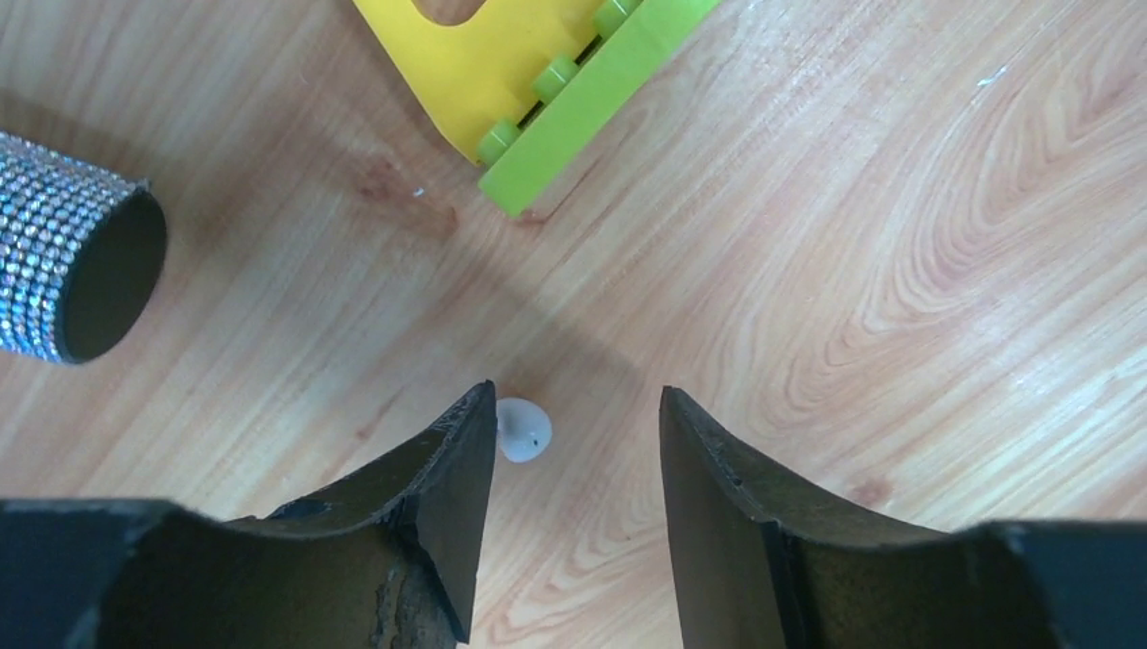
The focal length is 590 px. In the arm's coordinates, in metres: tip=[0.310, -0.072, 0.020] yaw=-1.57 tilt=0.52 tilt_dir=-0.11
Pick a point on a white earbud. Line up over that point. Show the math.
White earbud: at (524, 419)
Where the gripper would land: (575, 375)
Offset right in the image ≈ -0.014 m
Offset up in the image ≈ -0.011 m
Image right, in the arm's axes = (cos(yaw), sin(yaw)) = (cos(-1.57), sin(-1.57)) = (0.001, -1.000)
Image up, in the arm's axes = (-sin(yaw), cos(yaw)) = (1.000, 0.001)
Move = offset right × image right + offset up × image up = -0.014 × (0.001, -1.000) + (-0.011) × (1.000, 0.001) = (-0.011, 0.014) m
Goal = tip + move = (0.310, -0.072) + (-0.011, 0.014) = (0.299, -0.058) m
Length of the move = √((-0.011)² + 0.014²) = 0.018 m
Already lined up (within 0.02 m)? 0.018 < 0.02, so yes
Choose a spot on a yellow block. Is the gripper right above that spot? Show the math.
Yellow block: at (471, 64)
Where the gripper would land: (575, 375)
Offset right in the image ≈ -0.022 m
Offset up in the image ≈ 0.078 m
Image right, in the arm's axes = (cos(yaw), sin(yaw)) = (cos(-1.57), sin(-1.57)) = (0.001, -1.000)
Image up, in the arm's axes = (-sin(yaw), cos(yaw)) = (1.000, 0.001)
Move = offset right × image right + offset up × image up = -0.022 × (0.001, -1.000) + 0.078 × (1.000, 0.001) = (0.078, 0.022) m
Goal = tip + move = (0.310, -0.072) + (0.078, 0.022) = (0.388, -0.050) m
Length of the move = √(0.078² + 0.022²) = 0.081 m
Lined up (within 0.02 m)? 0.081 ≥ 0.02, so no
